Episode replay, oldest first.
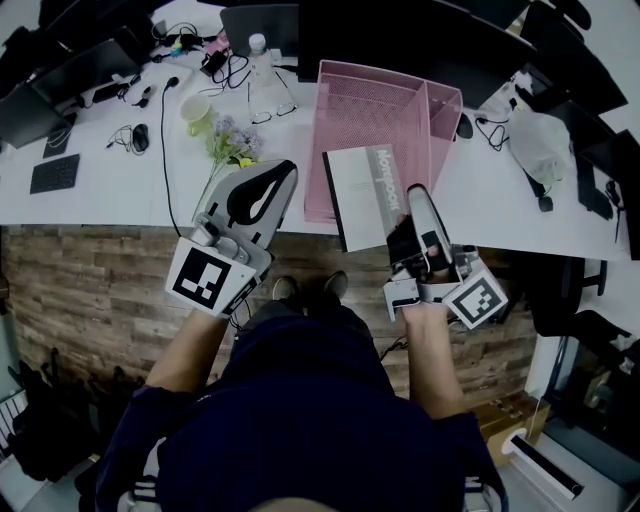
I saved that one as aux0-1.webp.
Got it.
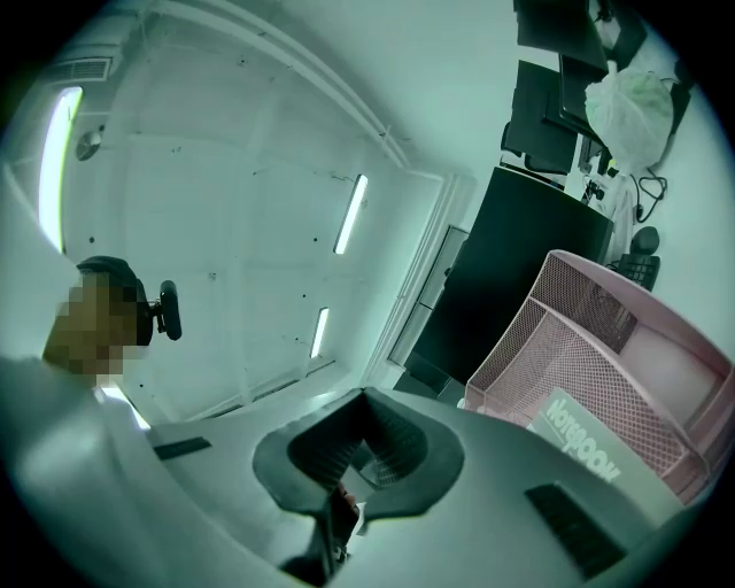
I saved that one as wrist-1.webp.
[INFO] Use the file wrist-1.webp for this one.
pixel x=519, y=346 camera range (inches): 10
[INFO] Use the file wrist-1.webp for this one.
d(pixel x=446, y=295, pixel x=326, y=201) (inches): 103
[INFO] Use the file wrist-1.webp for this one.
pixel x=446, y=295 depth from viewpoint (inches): 16
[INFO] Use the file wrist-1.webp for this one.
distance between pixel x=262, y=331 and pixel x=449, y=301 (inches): 114
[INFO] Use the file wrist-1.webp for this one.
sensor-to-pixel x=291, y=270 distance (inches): 98
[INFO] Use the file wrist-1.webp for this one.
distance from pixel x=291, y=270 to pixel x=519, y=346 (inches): 107
